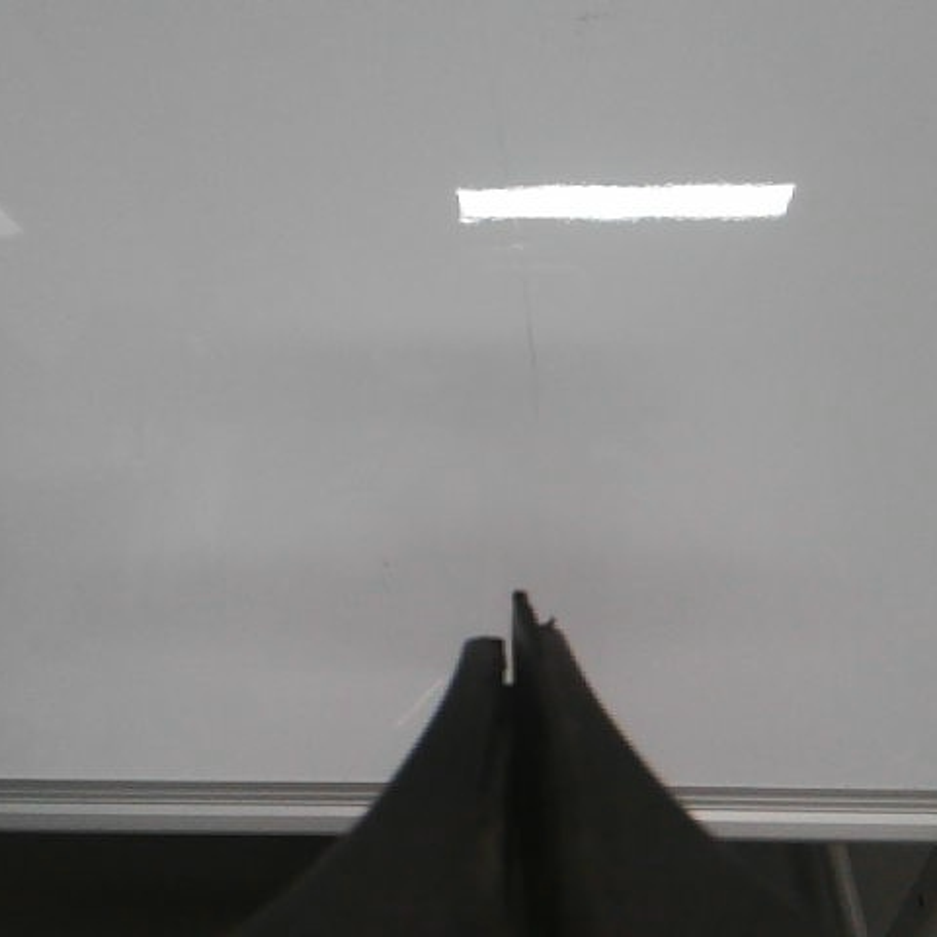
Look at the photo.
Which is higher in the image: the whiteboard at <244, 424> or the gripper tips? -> In the image, the whiteboard at <244, 424> appears higher than the gripper tips.
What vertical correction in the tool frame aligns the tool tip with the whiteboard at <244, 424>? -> The gripper should go 1.3in down.
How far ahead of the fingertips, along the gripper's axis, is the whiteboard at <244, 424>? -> That'd be 8.0in.
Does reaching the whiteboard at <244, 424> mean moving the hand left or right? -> The answer is left.
